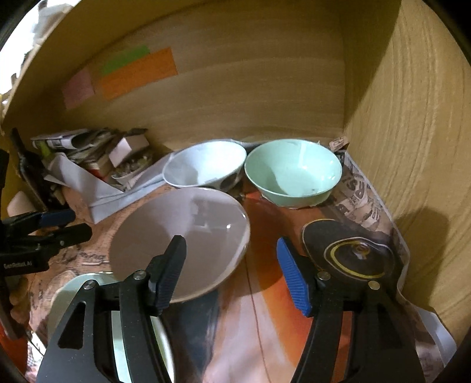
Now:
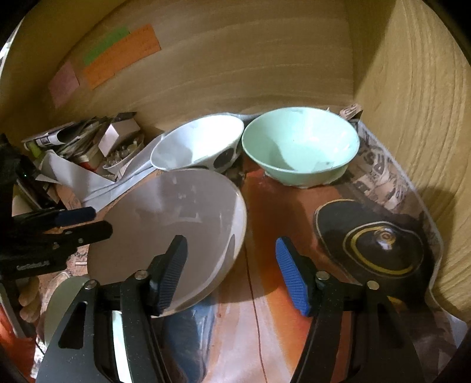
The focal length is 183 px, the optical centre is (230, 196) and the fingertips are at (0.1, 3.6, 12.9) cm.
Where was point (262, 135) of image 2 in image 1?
[261, 162]
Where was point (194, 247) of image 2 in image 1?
[203, 252]
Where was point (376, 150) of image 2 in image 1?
[358, 178]
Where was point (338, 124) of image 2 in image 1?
[325, 155]
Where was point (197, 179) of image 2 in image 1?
[207, 197]
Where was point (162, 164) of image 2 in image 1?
[171, 180]
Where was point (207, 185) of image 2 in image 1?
[215, 203]
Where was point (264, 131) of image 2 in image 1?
[263, 159]
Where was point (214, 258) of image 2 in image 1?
[221, 262]
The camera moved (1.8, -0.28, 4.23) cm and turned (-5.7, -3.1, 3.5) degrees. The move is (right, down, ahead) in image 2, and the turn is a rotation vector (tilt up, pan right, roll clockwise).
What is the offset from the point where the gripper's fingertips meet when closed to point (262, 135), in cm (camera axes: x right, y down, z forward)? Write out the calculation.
In image 1: (261, 162)
Lens distortion: small
With the camera's turn undone = (261, 162) rotated by (5.7, 3.1, -3.5) degrees = (269, 140)
Parallax in x = 269 - 262 = 7 px, too small to triangulate
Depth by eye ≈ 24.1 cm
Right of the camera ≈ 4.4 cm
Down from the camera ≈ -8.4 cm
Offset = (right, down, depth) - fingertips = (4.4, -8.4, 24.1) - (0.1, 3.6, 12.9) = (4.3, -12.0, 11.2) cm
Would the fingertips close on that exact spot? no
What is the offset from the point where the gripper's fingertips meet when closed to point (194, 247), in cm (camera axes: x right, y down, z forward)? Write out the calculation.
In image 1: (203, 252)
Lens distortion: small
With the camera's turn undone = (203, 252) rotated by (5.7, 3.1, -3.5) degrees = (216, 234)
Parallax in x = 216 - 194 = 22 px
Pixels from centre = 216 - 230 = -14 px
Depth = (focal length * move right - pixels from centre * move ahead) / parallax = (183 * 1.8 - (-14) * 4.23) / 22 = (329.4 - (-59.22)) / 22 = 388.62 / 22 = 17.7 cm
Right of the camera ≈ -3.6 cm
Down from the camera ≈ 5.1 cm
Offset = (right, down, depth) - fingertips = (-3.6, 5.1, 17.7) - (0.1, 3.6, 12.9) = (-3.7, 1.5, 4.8) cm
Would the fingertips close on that exact spot? no
